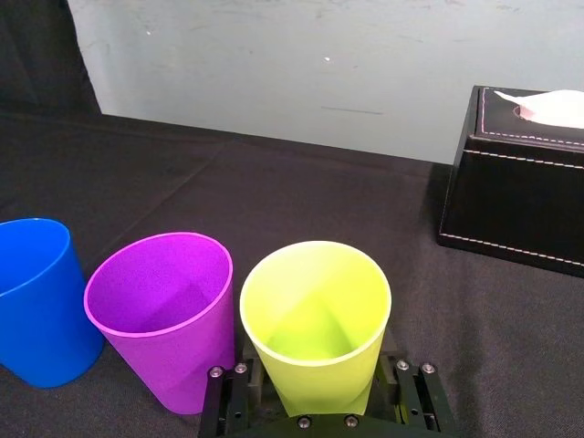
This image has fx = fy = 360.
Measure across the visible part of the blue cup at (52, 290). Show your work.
True size ~ 9.3 cm
Opposite edges: (52, 220), (52, 386)
Size in the image = 386 - 220 = 166 px
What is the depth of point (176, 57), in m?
0.767
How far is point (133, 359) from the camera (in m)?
0.151
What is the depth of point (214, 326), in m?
0.154
